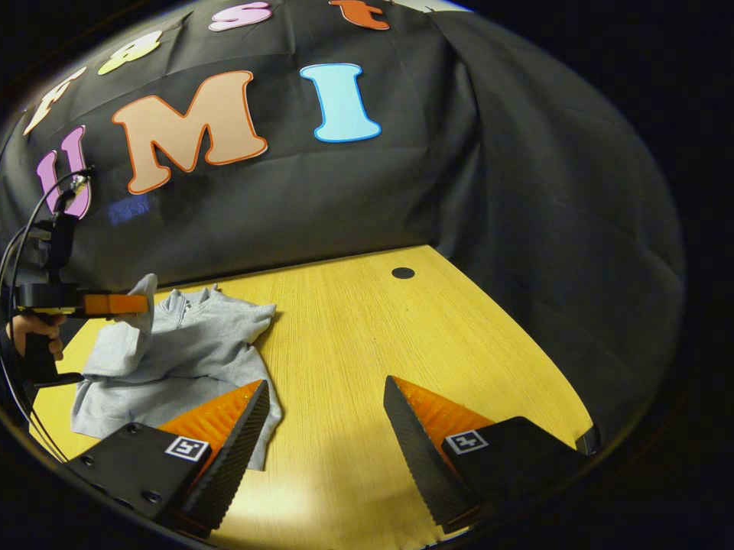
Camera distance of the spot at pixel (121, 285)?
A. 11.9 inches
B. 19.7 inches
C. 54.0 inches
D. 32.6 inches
B
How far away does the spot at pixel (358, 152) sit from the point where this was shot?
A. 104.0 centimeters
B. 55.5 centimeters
B
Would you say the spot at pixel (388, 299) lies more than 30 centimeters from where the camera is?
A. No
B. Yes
B
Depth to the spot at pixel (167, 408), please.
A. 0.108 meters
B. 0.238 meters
B
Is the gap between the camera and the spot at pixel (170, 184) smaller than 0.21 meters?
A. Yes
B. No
B
